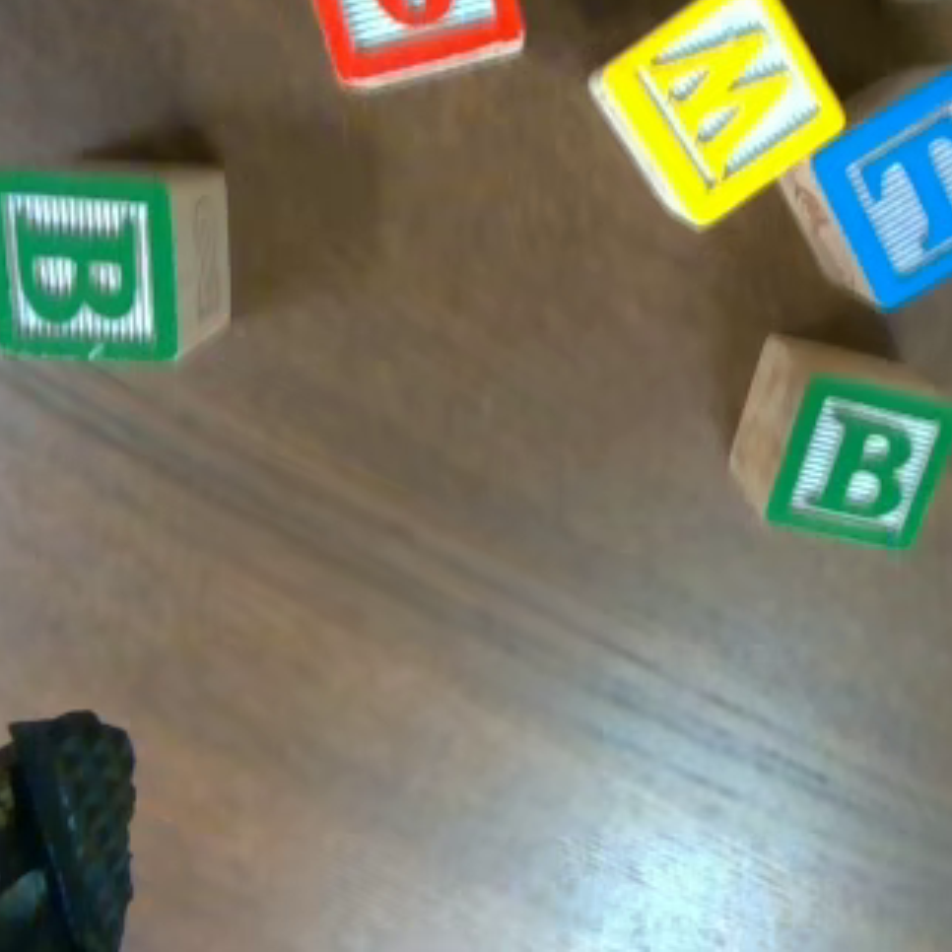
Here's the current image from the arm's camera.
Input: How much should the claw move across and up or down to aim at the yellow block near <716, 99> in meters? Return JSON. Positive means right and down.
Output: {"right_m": 0.019, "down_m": -0.051}
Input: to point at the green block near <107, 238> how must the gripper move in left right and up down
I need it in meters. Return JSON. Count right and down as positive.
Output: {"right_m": -0.078, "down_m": -0.032}
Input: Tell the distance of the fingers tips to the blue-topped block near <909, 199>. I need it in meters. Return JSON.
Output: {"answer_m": 0.109}
